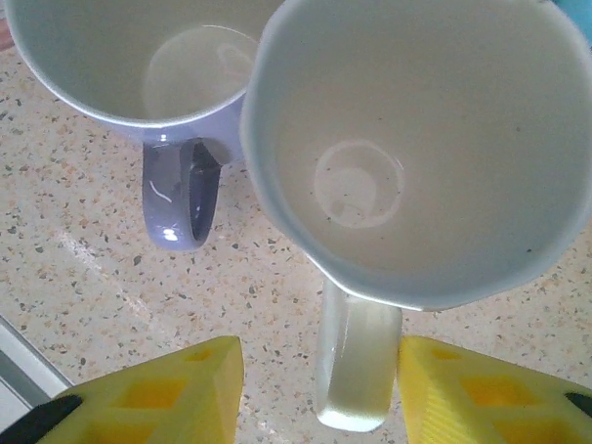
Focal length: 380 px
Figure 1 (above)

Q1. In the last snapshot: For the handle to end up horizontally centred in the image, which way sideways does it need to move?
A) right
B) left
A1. A

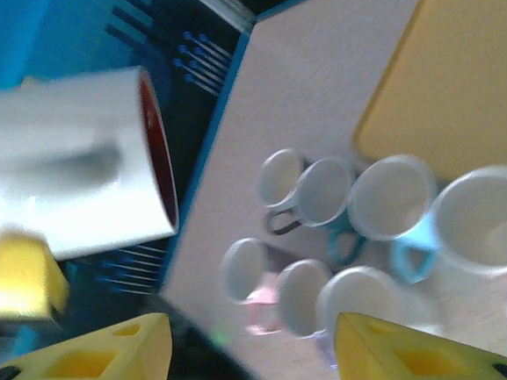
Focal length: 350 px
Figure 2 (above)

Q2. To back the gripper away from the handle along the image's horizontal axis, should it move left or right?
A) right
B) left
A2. B

